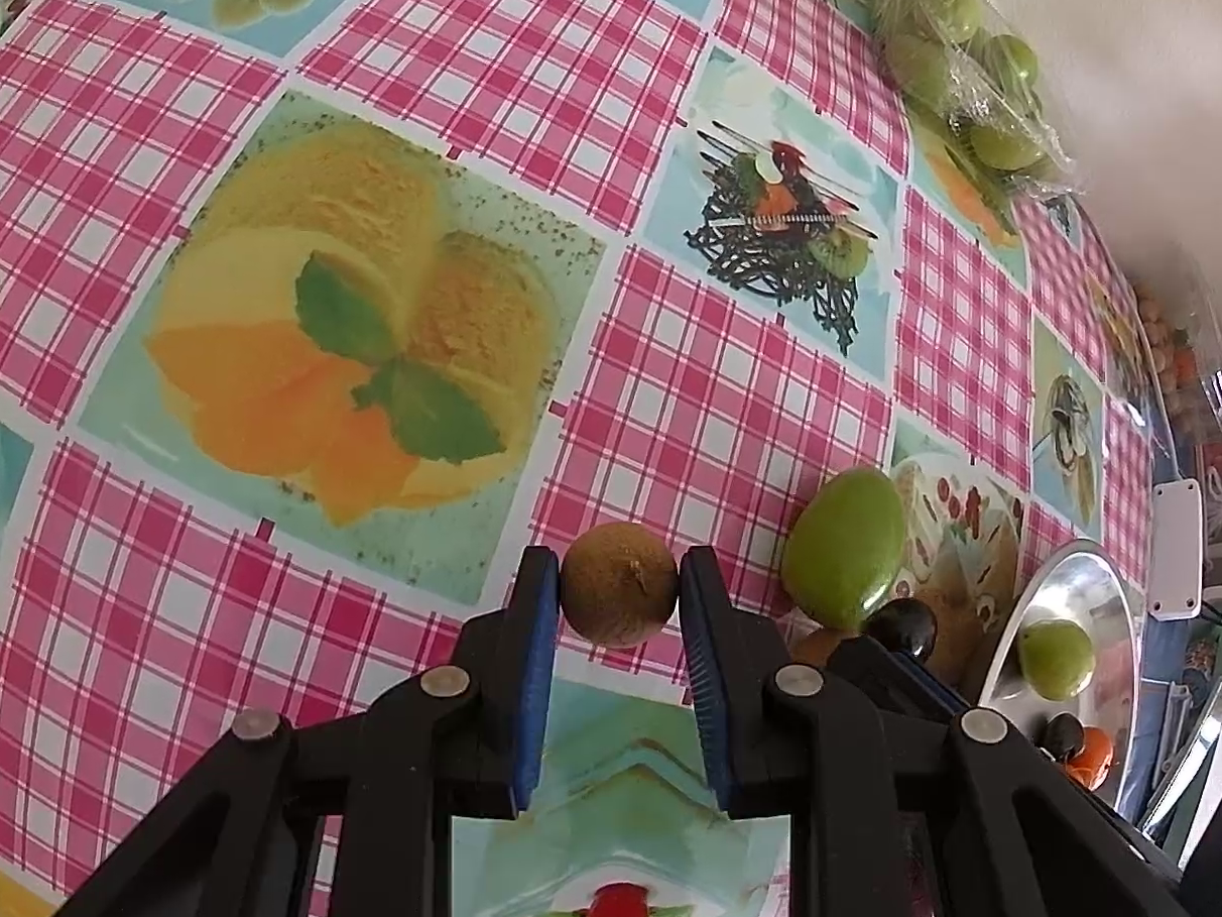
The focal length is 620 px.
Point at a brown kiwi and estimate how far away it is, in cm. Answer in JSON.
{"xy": [616, 601], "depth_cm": 11.5}
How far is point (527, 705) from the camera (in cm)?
7.4
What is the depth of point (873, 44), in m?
0.32
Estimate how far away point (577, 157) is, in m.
0.19
